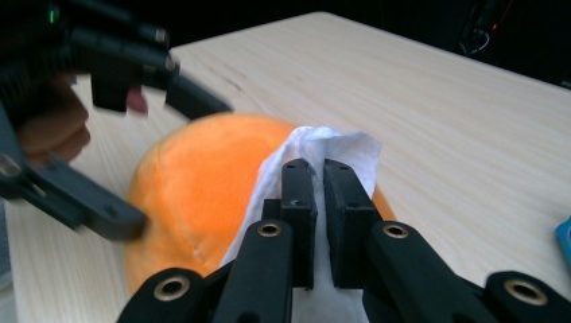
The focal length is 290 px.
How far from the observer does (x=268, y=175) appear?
0.356 feet

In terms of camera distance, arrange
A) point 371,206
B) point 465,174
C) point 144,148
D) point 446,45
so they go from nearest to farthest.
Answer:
1. point 371,206
2. point 465,174
3. point 144,148
4. point 446,45

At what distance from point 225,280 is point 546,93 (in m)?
0.489

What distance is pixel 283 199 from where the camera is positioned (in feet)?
0.257

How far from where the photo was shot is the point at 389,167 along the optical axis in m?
0.277

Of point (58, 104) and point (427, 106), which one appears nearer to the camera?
point (58, 104)

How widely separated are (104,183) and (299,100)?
234 mm

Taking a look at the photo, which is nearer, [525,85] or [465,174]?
[465,174]

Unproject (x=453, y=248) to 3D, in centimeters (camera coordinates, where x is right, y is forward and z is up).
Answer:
(12.3, 21.3, -6.4)

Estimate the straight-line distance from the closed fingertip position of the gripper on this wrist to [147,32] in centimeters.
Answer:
12.4

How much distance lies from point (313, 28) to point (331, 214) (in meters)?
0.568

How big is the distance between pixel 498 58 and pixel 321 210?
6.610 ft

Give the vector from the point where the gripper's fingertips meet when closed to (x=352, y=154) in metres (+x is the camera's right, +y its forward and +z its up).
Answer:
(0.021, 0.017, 0.010)

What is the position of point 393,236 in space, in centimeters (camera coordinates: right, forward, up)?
(2.5, 6.7, -1.7)

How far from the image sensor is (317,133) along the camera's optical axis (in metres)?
0.120

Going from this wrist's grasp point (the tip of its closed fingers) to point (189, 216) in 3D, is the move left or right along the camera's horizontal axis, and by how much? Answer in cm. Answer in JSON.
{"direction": "left", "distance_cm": 4.2}

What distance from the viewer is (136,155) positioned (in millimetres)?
295

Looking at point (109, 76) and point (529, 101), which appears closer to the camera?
point (109, 76)

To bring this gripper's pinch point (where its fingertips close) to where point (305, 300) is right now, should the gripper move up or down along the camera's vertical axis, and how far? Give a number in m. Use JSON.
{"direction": "down", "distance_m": 0.032}

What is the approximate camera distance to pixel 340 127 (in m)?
0.328

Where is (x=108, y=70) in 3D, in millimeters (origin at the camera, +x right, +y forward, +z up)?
(-91, 151, 47)

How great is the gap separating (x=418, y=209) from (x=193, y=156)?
193 millimetres

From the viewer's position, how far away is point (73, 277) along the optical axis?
0.199 metres

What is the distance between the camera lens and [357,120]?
0.336m

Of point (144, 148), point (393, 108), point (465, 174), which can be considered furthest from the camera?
point (393, 108)

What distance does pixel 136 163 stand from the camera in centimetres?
28.6

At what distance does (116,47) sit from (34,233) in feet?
0.572
